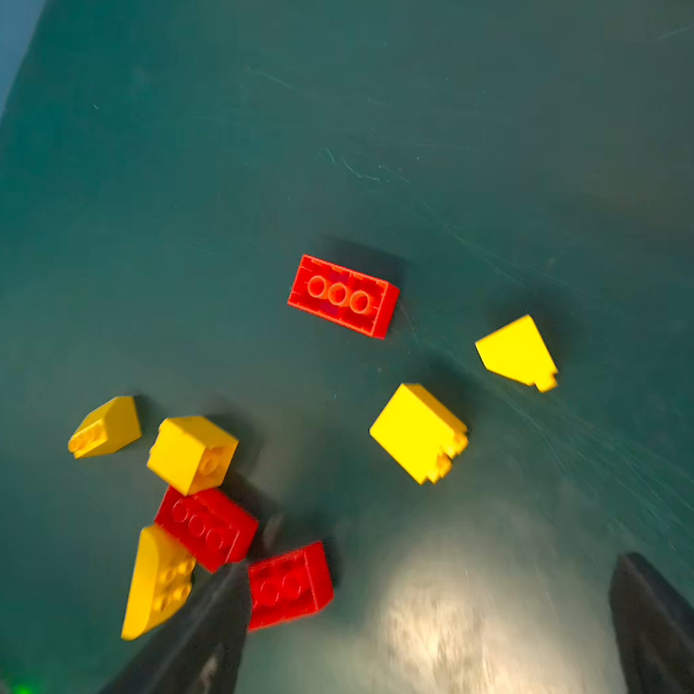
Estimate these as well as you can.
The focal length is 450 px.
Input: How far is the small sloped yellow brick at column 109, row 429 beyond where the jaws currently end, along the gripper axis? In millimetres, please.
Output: 195 mm
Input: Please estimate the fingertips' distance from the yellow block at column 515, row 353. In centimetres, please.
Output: 14.5 cm
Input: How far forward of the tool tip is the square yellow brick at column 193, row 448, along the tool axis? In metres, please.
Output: 0.161 m
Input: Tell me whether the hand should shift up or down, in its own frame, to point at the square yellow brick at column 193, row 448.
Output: Down
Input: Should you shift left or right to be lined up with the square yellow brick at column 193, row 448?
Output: Left
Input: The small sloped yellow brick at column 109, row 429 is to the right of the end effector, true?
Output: No
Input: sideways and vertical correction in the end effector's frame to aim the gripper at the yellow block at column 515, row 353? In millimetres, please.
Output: 53 mm right, 25 mm down
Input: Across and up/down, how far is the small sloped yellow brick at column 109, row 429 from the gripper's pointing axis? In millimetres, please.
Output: 212 mm left, 117 mm down
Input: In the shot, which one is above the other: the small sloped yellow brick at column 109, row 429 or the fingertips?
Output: The small sloped yellow brick at column 109, row 429
